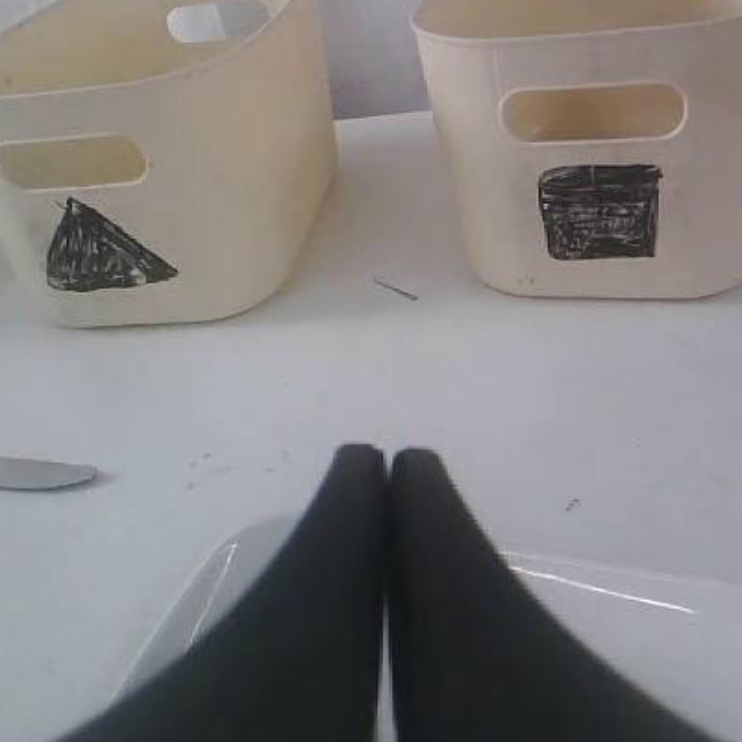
left or right of the gripper, the white plate near x=685, y=633?
Answer:
right
How much approach distance remains between the fingertips and the white plate near x=685, y=633?
Answer:
about 0.16 metres
